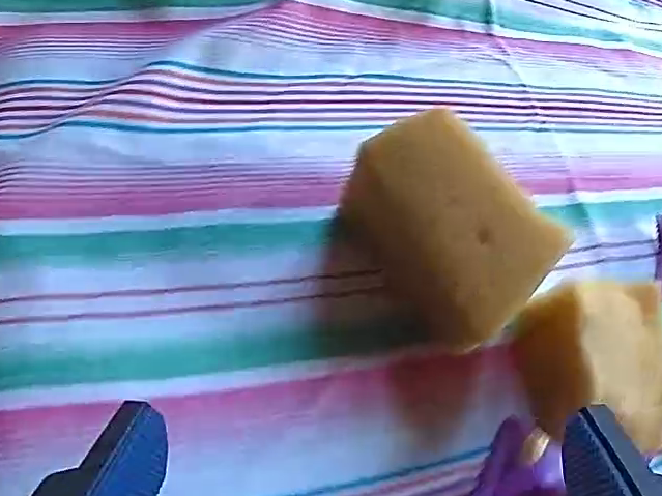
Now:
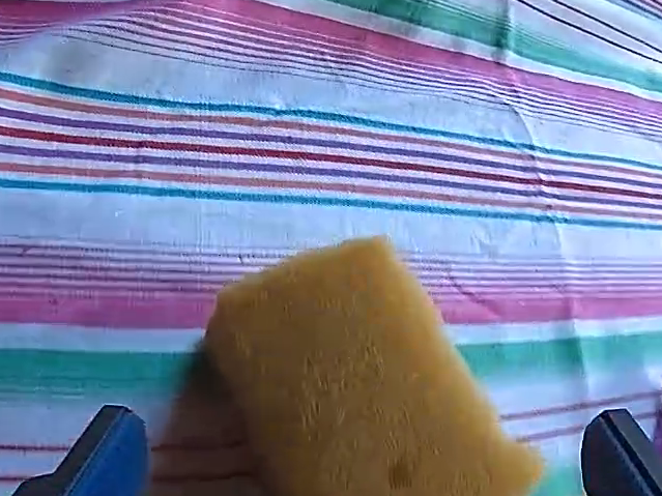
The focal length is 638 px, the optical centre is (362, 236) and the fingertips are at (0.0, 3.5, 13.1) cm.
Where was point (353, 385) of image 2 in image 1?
[446, 189]
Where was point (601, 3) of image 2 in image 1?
out of view
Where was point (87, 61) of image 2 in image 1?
[223, 53]
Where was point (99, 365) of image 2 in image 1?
[273, 230]
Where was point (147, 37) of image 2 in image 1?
[257, 36]
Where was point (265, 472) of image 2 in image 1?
[396, 275]
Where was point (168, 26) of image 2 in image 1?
[268, 29]
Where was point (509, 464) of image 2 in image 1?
[554, 235]
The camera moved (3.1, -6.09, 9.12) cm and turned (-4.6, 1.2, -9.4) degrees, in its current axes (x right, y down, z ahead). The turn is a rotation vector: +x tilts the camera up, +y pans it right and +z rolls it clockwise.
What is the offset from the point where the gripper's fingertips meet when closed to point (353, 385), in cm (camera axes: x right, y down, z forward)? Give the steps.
Match in image 1: (446, 189)
Lens distortion: small
Corrected for the turn = (446, 189) rotated by (4.6, -1.2, 9.4) degrees = (444, 151)
Disparity in y = 151 - 385 = -234 px
Pixels from centre = 151 - 236 = -85 px
Depth = (focal length * move down - pixels from centre * move ahead) / disparity = (638 * (-6.09) - (-85) * 9.12) / (-234) = (-3885.42 - (-775.2)) / (-234) = -3110.22 / (-234) = 13.3 cm
Right of the camera = (x - centre x) * depth / focal length = (353 - 362) * 13.3 / 638 = -0.2 cm
Down from the camera = (y - centre y) * depth / focal length = (385 - 236) * 13.3 / 638 = 3.1 cm
Offset = (right, down, depth) - fingertips = (-0.2, 3.1, 13.3) - (0.0, 3.5, 13.1) = (-0.2, -0.4, 0.2) cm
Between the fingers? yes
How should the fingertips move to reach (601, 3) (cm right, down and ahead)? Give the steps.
Match in image 1: out of view, so can't triangulate
Depth ≈ 29.3 cm
Right of the camera ≈ 12.2 cm
Down from the camera ≈ -11.9 cm
Offset = (right, down, depth) - fingertips = (12.2, -11.9, 29.3) - (0.0, 3.5, 13.1) = (12.2, -15.4, 16.2) cm
Between the fingers? no
